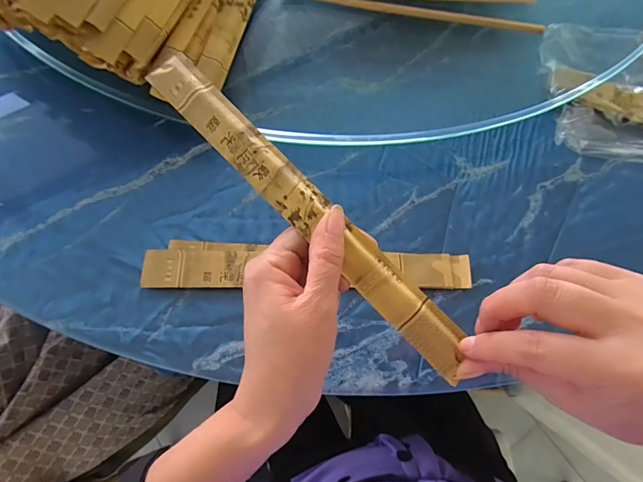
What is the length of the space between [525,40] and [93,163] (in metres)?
0.486

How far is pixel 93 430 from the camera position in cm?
50.2

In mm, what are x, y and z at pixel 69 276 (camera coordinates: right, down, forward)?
(-215, 31, 333)

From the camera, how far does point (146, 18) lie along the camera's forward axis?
33.4 cm

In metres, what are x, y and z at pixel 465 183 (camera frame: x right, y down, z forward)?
(0.142, -0.057, 0.384)

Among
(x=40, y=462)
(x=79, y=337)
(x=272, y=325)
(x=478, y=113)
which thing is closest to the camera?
(x=272, y=325)

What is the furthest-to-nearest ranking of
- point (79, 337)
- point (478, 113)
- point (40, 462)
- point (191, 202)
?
point (40, 462)
point (478, 113)
point (191, 202)
point (79, 337)

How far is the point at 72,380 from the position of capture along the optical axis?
1.682 ft

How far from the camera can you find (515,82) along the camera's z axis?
1.396 ft

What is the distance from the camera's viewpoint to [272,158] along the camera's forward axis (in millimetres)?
240

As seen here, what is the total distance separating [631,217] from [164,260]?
439mm

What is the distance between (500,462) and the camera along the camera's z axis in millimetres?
521

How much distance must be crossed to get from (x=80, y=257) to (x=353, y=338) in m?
0.248

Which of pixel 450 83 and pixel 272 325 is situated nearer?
pixel 272 325

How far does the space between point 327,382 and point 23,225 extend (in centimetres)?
30.2

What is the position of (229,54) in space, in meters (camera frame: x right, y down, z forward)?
(-0.089, -0.180, 0.376)

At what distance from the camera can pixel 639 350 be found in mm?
165

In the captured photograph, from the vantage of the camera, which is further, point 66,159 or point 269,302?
point 66,159

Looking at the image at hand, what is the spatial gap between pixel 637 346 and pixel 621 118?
1.122 ft

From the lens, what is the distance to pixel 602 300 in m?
0.177

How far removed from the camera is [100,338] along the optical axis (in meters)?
0.318

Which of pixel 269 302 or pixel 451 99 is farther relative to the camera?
pixel 451 99

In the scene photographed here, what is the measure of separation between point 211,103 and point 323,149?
159 mm
